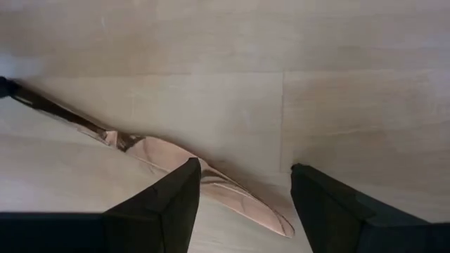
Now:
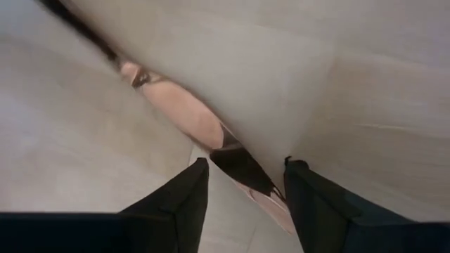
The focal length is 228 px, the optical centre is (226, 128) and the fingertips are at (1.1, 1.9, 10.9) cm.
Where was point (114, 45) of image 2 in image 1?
[96, 120]
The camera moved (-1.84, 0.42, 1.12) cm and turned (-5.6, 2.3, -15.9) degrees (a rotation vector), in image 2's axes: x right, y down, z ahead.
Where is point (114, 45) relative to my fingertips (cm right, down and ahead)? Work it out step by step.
Same point in image 1: (96, 120)
Lens distortion: small
With the camera's turn undone = (96, 120) rotated by (5.6, -2.3, 15.9) degrees = (92, 59)
Disparity in x = 92 − 114 = -22 px
Pixels from centre = 92 − 226 = -134 px
Depth = (focal length × move right − pixels from centre × move ahead) ÷ disparity = (228 × (-1.84) − (-134) × 1.12) ÷ (-22) = (-419.52 − (-150.08)) ÷ (-22) = -269.44 ÷ (-22) = 12.2 cm
Right of the camera = (x − centre x) × depth ÷ focal length = (114 − 226) × 12.2 ÷ 228 = -6.0 cm
Down from the camera = (y − centre y) × depth ÷ focal length = (45 − 128) × 12.2 ÷ 228 = -4.4 cm
From the fingertips = (right, down, depth) − fingertips = (-6.0, -4.4, 12.2) − (1.1, 1.9, 10.9) = (-7.1, -6.3, 1.3) cm
Between the fingers? no
